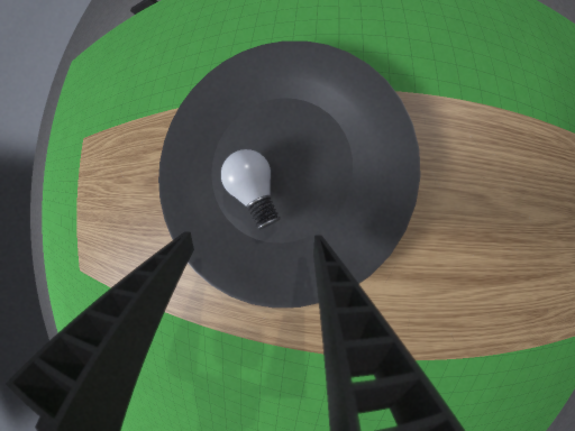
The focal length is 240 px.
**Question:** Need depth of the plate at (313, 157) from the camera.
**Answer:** 16.1 centimetres

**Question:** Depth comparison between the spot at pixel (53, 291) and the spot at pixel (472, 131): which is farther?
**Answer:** the spot at pixel (53, 291)

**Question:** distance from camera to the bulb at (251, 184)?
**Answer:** 14.3 centimetres

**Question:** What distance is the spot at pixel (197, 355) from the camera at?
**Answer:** 20.0 centimetres

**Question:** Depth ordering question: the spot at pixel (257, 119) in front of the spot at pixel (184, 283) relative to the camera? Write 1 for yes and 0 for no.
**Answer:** 1

